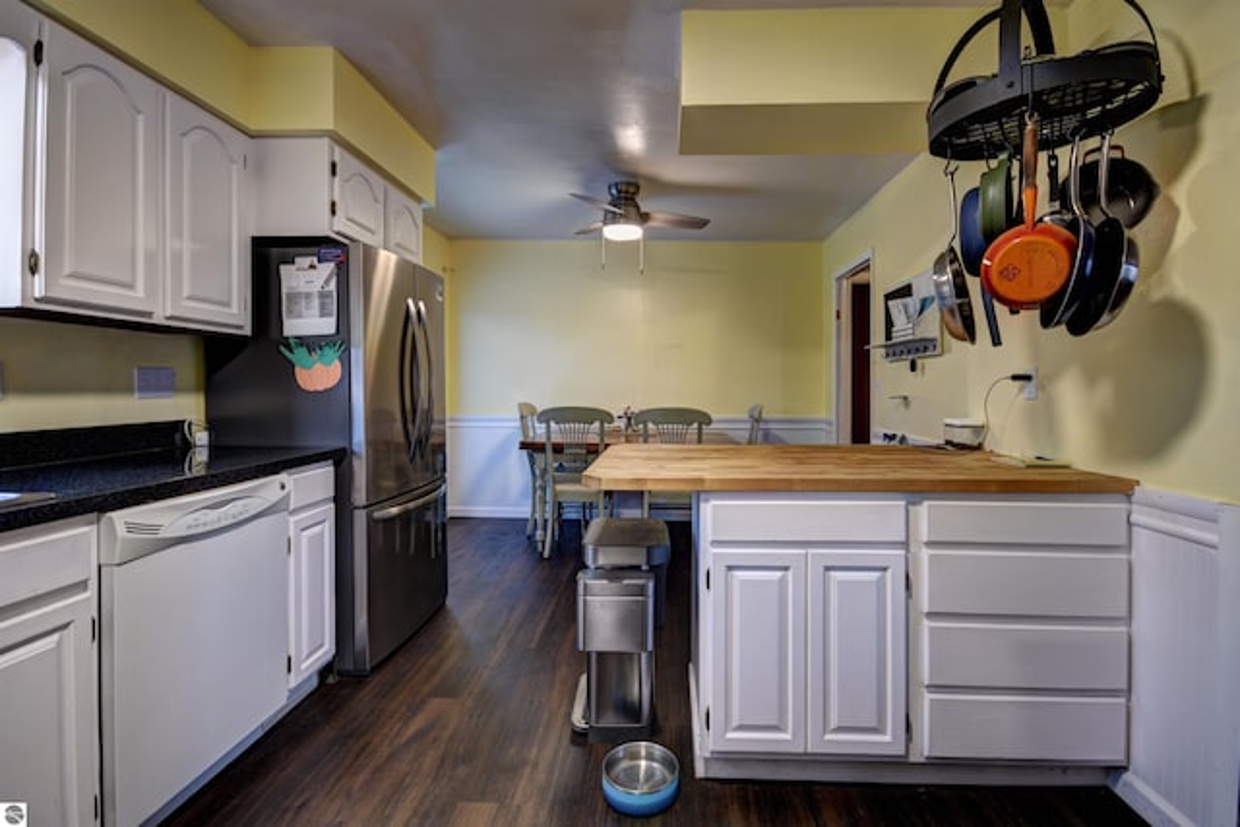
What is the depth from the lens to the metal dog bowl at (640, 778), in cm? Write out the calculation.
Opposite edges: (601, 778), (680, 778)
Actual size across the line of sight ≈ 22.5 cm
Apparent size = 680 - 601 = 79 px
Focal length ≈ 590 px
Depth = focal length · actual size / apparent size = 590 · 22.5 / 79 = 168.0 cm
